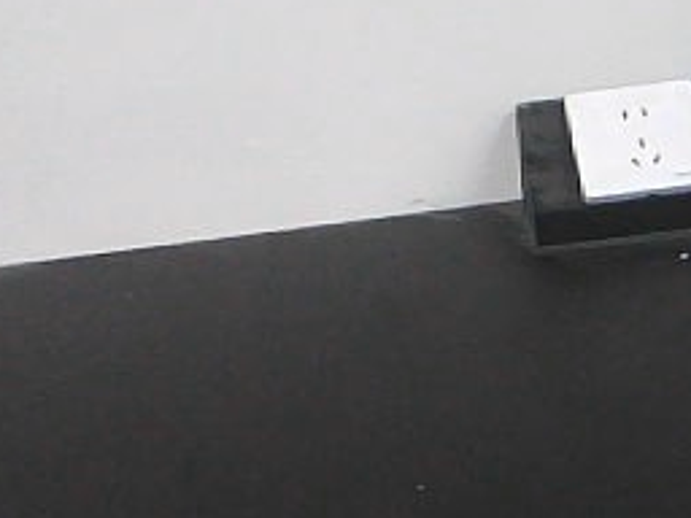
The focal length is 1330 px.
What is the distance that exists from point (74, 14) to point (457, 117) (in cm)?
25.1

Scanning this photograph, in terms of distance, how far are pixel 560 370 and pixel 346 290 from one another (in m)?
0.174

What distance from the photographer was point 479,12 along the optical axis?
847 mm

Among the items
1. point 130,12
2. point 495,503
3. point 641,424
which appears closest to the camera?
point 495,503

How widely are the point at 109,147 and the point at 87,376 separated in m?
0.199

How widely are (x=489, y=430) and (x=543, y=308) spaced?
0.130 m

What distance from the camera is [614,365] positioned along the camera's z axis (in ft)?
2.177

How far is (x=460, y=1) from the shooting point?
2.774 ft

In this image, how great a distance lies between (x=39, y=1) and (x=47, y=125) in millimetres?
80

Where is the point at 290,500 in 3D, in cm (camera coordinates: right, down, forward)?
(-2.5, 10.8, 59.7)

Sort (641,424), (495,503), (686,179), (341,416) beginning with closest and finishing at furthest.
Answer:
(495,503), (641,424), (341,416), (686,179)

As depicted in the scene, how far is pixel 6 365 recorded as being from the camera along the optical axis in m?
0.773

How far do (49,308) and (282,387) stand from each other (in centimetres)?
20.8

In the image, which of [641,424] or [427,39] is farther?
[427,39]

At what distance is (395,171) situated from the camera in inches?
35.06

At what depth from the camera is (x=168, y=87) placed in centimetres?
87.2

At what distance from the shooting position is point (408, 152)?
0.885m

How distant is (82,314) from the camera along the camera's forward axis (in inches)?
32.60

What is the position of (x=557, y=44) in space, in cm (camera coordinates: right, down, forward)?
(13.6, -13.8, 85.4)

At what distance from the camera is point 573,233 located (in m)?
0.809

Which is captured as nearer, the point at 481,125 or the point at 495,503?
the point at 495,503

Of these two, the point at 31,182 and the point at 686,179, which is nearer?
the point at 686,179

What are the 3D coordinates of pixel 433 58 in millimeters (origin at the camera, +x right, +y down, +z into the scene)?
(57, -129, 861)
